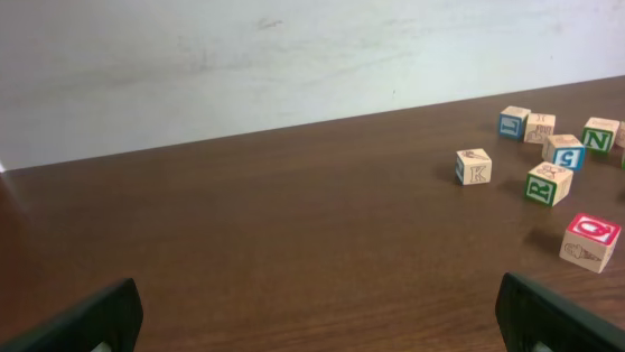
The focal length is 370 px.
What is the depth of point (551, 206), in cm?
36.2
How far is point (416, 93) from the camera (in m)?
0.617
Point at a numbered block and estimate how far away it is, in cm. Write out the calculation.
Location: (593, 232)
Edges: (579, 265), (598, 219)
Span in pixels = sqrt((598 - 579)^2 + (265 - 219)^2) = 50 px
Physical span ≈ 4.0 cm
Distance from the camera = focal length * physical span / span in pixels = 370 * 4.0 / 50 = 29.6 cm
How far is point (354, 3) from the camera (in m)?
0.543
